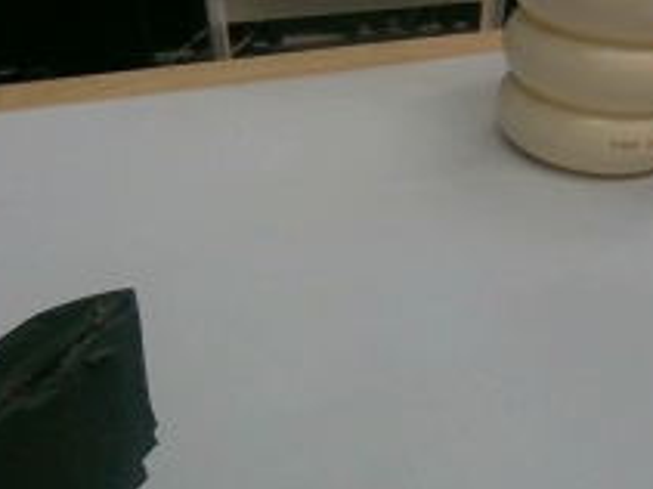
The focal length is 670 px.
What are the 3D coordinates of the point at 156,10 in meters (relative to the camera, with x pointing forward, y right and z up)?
(1.753, -0.406, 0.567)

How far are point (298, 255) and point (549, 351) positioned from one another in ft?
0.353

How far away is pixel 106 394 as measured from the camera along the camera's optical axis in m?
0.078

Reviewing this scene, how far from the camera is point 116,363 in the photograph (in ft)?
0.261

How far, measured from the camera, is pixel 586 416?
0.200 metres

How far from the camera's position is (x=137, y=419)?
0.272 ft

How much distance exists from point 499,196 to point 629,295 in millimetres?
83

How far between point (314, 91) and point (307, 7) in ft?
4.823

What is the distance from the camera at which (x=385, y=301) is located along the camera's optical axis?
0.826 feet

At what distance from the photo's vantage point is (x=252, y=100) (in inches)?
15.96

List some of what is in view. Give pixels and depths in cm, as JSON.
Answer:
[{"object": "cup", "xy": [617, 51], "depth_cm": 28.4}]

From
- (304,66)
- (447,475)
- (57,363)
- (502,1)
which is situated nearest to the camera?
(57,363)

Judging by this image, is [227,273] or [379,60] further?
[379,60]

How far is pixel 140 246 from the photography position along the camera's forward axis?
0.288 metres

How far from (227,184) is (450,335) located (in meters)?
0.143

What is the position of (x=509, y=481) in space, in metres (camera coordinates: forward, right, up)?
(0.184, 0.052, -0.068)

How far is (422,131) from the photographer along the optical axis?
1.203 ft

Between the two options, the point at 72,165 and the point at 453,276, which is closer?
the point at 453,276
